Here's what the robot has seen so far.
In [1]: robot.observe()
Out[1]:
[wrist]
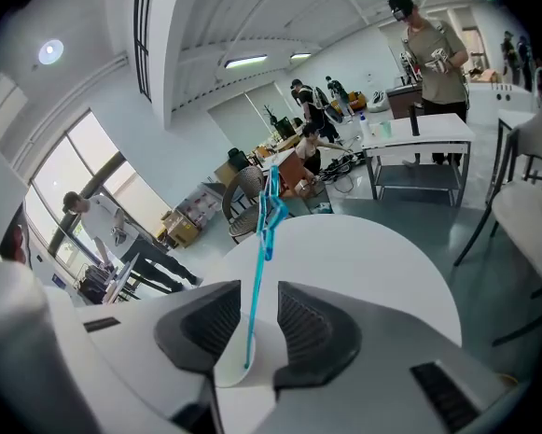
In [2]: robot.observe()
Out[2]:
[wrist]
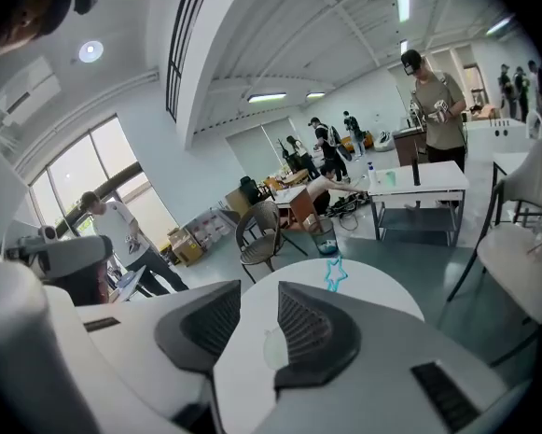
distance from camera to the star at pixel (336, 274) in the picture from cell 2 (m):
0.38
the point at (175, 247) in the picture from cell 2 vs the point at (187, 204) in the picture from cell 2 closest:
point at (175, 247) in the picture from cell 2
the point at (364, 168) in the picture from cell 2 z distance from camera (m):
3.32
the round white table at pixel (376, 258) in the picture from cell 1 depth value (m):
0.21
